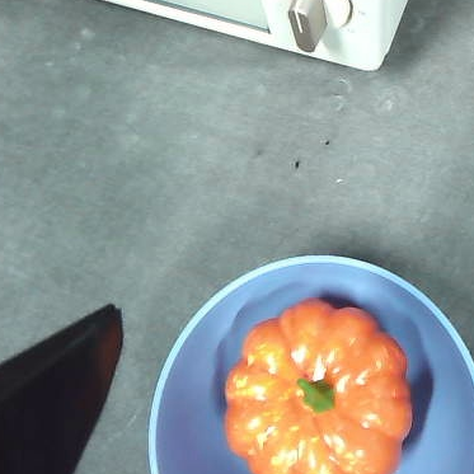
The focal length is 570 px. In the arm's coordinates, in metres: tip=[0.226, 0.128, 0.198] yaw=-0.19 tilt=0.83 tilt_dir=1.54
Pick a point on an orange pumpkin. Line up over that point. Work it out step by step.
Orange pumpkin: at (318, 395)
Spot straight below the gripper: (365, 383)
Gap right in the picture ≈ -0.018 m
Gap up in the picture ≈ -0.006 m
Picture right, in the arm's axes = (cos(yaw), sin(yaw)) = (cos(-0.19), sin(-0.19)) = (0.982, -0.189)
Picture up, in the arm's axes = (-sin(yaw), cos(yaw)) = (0.189, 0.982)
Move = gap right × picture right + gap up × picture up = -0.018 × (0.982, -0.189) + (-0.006) × (0.189, 0.982) = (-0.019, -0.002) m
Target = tip + move = (0.226, 0.128) + (-0.019, -0.002) = (0.207, 0.126) m
Length of the move = √((-0.019)² + (-0.002)²) = 0.019 m
Lined up before the move (within 0.02 m)? 0.019 < 0.02, so yes
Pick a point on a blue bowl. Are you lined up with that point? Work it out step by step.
Blue bowl: at (201, 352)
Spot straight below the gripper: (365, 383)
Gap right in the picture ≈ -0.074 m
Gap up in the picture ≈ 0.015 m
Picture right, in the arm's axes = (cos(yaw), sin(yaw)) = (cos(-0.19), sin(-0.19)) = (0.982, -0.189)
Picture up, in the arm's axes = (-sin(yaw), cos(yaw)) = (0.189, 0.982)
Move = gap right × picture right + gap up × picture up = -0.074 × (0.982, -0.189) + 0.015 × (0.189, 0.982) = (-0.070, 0.029) m
Target = tip + move = (0.226, 0.128) + (-0.070, 0.029) = (0.156, 0.157) m
Length of the move = √((-0.070)² + 0.029²) = 0.076 m
Lined up (within 0.02 m)? 0.076 ≥ 0.02, so no
